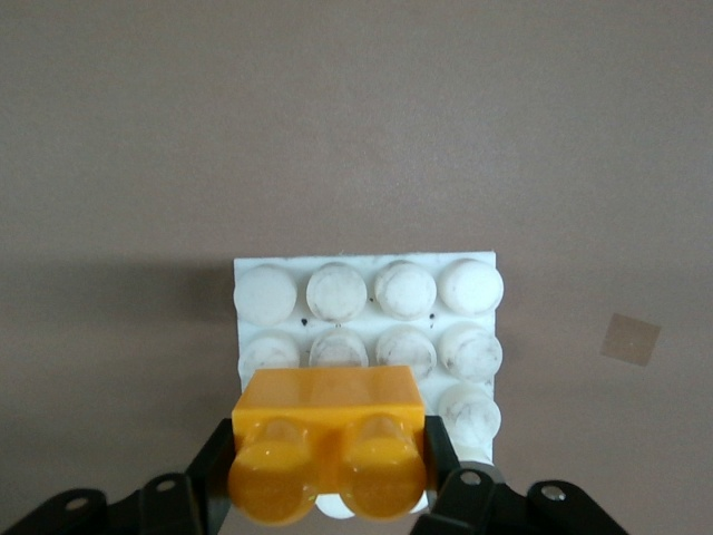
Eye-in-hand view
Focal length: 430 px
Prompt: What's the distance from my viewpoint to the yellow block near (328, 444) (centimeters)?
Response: 13.7 centimeters

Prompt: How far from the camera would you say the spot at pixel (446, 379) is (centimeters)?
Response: 20.8 centimeters

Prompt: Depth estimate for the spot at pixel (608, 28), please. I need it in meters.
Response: 0.206 meters

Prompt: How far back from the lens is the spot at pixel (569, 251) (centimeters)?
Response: 21.8 centimeters

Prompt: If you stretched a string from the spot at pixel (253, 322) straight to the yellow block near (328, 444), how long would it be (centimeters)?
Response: 7.2 centimeters

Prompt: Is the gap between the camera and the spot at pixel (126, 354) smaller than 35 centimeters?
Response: yes

